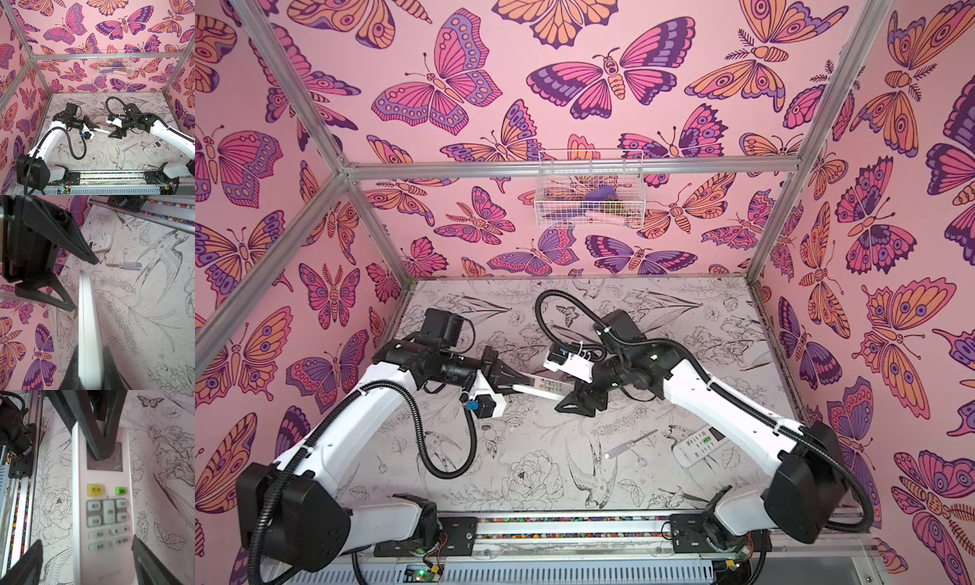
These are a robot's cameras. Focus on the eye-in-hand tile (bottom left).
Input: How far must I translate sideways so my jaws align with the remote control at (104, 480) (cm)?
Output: right 1.6 centimeters
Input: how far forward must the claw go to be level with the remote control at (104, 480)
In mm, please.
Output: 30 millimeters
